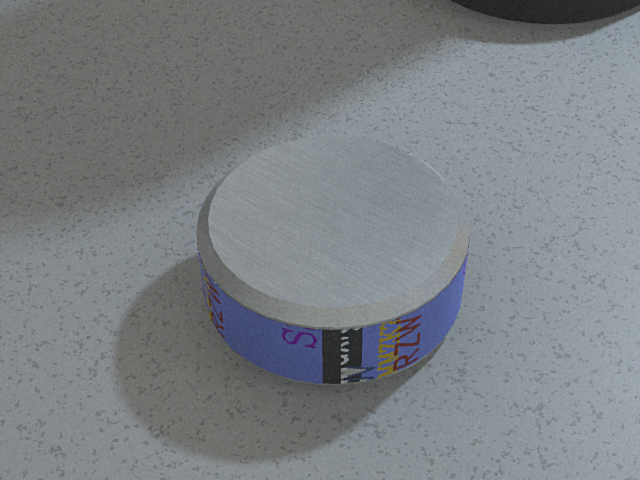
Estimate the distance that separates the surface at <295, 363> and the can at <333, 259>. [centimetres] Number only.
3.3
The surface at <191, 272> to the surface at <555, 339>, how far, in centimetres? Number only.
12.2
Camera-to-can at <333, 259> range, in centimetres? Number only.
29.6
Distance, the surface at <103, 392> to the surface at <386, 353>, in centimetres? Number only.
8.7
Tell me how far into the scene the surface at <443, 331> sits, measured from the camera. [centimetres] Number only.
30.9
